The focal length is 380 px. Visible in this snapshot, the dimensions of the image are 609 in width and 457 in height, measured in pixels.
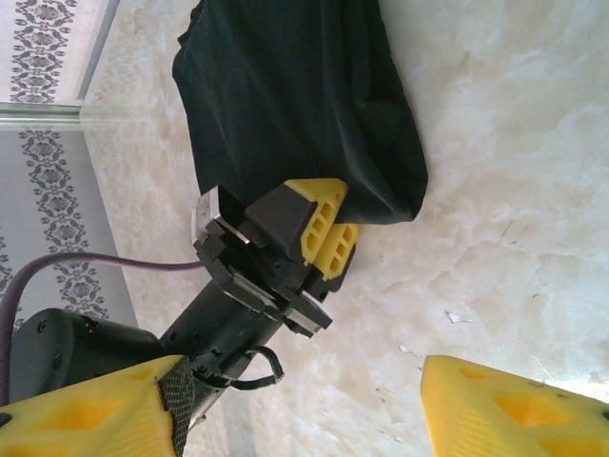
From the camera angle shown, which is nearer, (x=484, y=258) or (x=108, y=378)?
(x=108, y=378)

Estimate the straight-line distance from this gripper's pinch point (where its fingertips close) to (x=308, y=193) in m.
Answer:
0.151

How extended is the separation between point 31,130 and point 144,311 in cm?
44.1

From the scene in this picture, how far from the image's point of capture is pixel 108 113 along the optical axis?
0.637 meters

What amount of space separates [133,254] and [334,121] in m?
0.548

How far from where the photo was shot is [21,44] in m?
0.585

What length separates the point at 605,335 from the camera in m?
0.183

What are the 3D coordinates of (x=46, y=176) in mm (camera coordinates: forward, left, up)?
(748, 522, 113)

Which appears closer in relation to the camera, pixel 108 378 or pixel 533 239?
pixel 108 378

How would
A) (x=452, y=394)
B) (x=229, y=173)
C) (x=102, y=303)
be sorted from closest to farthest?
(x=452, y=394), (x=229, y=173), (x=102, y=303)

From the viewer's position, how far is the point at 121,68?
55.8cm

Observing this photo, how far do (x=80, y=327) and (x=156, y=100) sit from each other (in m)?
0.394

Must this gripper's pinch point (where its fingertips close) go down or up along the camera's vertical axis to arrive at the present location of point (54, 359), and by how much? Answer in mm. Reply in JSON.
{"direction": "down", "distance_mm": 23}

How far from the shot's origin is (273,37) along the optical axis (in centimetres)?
28.7

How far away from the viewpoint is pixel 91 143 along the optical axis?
739 millimetres

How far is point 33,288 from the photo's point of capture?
0.687m

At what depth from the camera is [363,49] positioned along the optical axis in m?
0.230

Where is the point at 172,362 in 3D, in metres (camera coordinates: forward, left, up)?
(0.085, 0.030, -0.030)

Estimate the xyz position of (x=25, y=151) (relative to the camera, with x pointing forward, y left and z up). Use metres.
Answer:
(0.736, 0.556, 0.161)

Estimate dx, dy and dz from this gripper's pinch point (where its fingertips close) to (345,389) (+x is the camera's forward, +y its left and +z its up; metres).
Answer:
(0.236, -0.036, -0.103)

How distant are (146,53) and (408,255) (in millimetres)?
442

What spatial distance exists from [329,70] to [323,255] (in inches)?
4.68

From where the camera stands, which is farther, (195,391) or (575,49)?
(195,391)

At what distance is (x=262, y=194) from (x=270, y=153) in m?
0.036

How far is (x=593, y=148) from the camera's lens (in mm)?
173

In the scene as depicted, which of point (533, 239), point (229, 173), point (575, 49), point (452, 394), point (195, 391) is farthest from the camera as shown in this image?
point (229, 173)

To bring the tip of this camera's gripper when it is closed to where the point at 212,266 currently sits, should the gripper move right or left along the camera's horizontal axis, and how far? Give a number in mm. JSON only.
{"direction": "left", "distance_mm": 53}
